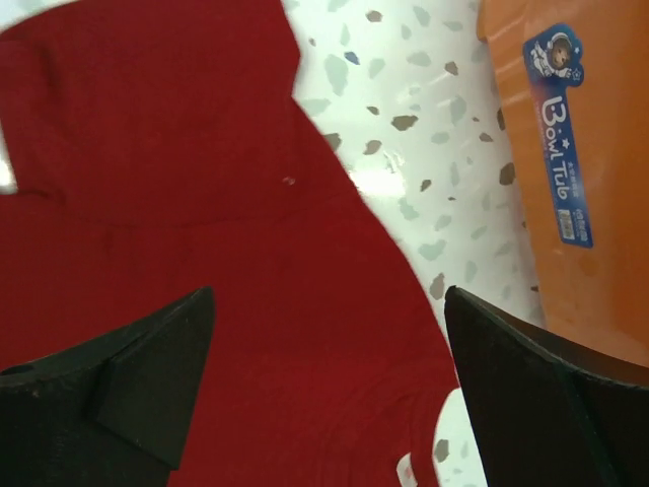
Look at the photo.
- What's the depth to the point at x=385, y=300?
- The depth is 29.8 centimeters.
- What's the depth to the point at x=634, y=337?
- The depth is 21.0 centimeters.
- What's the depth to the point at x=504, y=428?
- The depth is 9.8 centimeters.
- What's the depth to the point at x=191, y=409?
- The depth is 12.4 centimeters.
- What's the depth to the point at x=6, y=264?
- The depth is 25.0 centimeters.
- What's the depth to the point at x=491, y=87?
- The depth is 29.1 centimeters.
